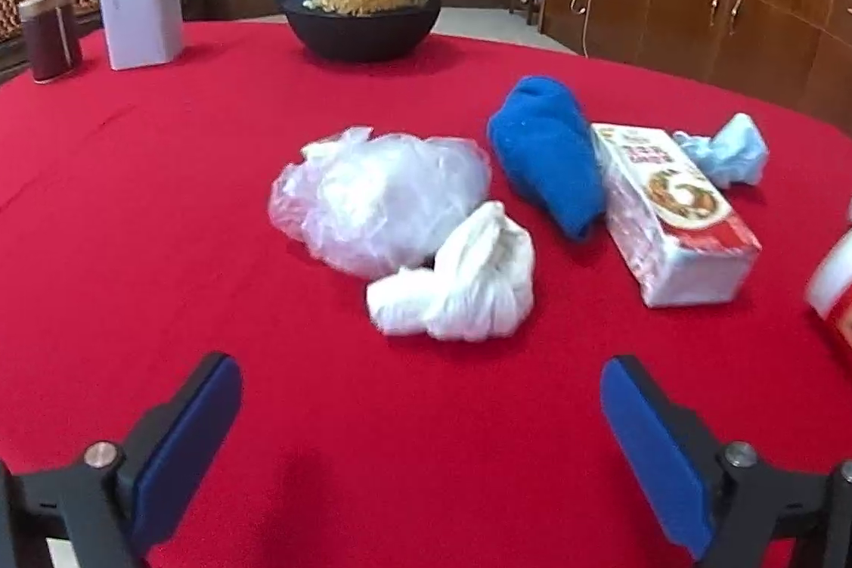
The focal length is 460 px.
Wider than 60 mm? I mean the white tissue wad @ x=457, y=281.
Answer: Nope
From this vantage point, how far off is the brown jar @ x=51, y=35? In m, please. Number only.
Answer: 0.368
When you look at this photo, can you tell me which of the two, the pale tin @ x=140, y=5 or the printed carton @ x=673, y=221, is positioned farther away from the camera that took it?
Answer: pale tin
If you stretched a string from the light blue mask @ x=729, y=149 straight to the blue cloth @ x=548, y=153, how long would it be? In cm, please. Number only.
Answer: 14.0
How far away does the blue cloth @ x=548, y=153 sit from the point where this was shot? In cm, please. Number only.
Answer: 21.5
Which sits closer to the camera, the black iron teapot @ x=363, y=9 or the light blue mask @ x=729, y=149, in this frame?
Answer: light blue mask
